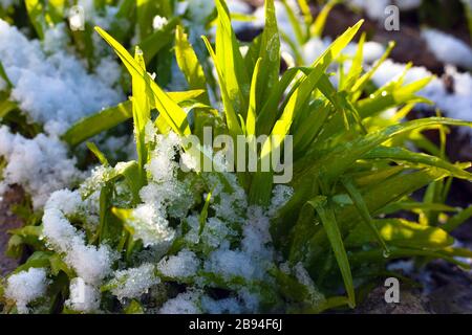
the sunlit grass blade @ (336,243) distance from lens ... 16.7 inches
